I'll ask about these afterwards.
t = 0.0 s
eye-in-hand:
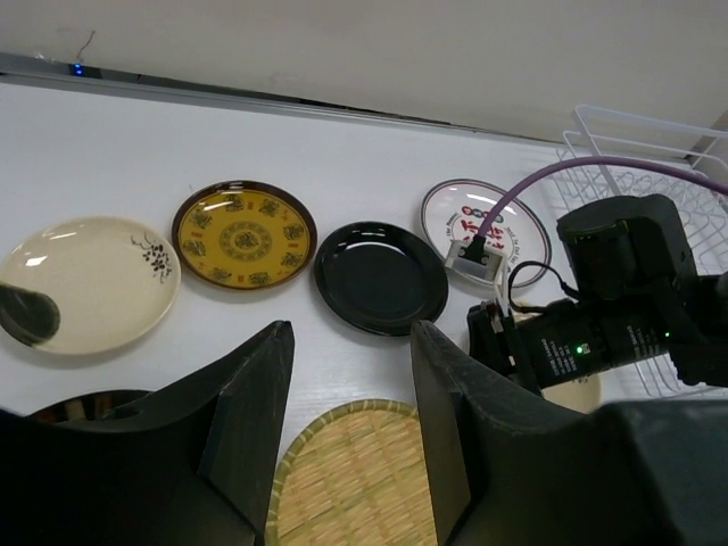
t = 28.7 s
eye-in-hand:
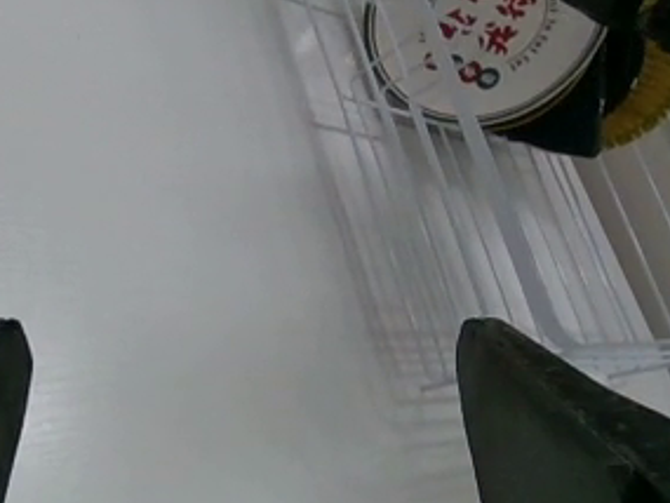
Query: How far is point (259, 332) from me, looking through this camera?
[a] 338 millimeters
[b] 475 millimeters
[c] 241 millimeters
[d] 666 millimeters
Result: b
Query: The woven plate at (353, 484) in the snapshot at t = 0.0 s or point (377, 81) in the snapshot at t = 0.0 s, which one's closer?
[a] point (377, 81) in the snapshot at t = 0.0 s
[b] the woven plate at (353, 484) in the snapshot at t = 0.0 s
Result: b
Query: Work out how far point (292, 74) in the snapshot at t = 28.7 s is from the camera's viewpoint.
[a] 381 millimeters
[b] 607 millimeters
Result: b
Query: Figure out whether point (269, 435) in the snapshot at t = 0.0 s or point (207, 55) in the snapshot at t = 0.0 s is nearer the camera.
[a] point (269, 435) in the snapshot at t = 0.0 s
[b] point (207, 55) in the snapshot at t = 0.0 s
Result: a
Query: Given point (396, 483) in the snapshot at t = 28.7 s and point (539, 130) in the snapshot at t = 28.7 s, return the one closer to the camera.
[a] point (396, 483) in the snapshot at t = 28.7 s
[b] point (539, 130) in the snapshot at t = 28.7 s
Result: a
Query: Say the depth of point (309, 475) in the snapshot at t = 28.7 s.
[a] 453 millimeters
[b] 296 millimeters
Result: a
